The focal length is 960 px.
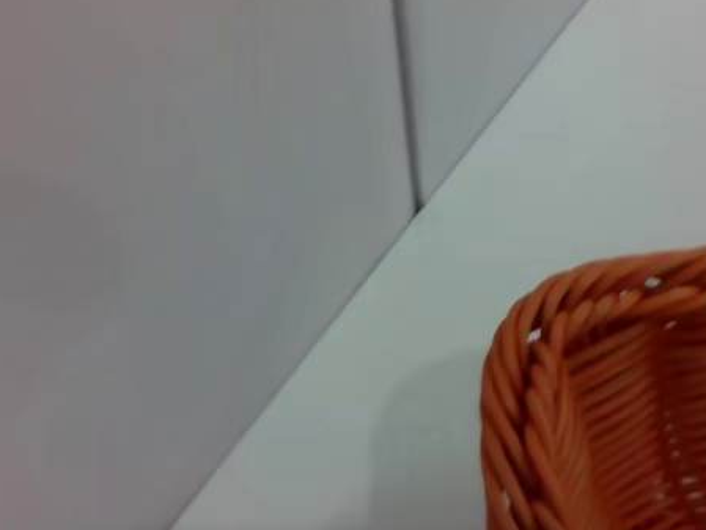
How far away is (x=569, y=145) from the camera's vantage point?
40.9 cm

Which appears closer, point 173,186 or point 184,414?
point 173,186

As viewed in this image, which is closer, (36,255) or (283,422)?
(36,255)

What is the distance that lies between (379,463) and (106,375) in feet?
0.389

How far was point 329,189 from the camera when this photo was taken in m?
0.316

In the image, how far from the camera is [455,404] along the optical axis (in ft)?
1.136

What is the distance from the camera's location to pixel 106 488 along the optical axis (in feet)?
0.912

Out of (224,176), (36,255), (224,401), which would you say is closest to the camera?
(36,255)

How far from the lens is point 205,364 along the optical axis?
29.6cm

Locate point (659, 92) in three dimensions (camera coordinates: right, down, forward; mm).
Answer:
(130, -74, 421)

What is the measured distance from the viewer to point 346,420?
13.55 inches

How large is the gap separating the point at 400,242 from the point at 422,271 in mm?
16

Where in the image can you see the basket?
(569, 466)

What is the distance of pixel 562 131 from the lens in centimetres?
41.4

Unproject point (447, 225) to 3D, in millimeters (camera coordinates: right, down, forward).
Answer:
(38, -16, 390)

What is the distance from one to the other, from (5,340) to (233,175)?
0.079 meters

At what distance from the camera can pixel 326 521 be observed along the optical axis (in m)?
0.323

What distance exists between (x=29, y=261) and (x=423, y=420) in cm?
17.6
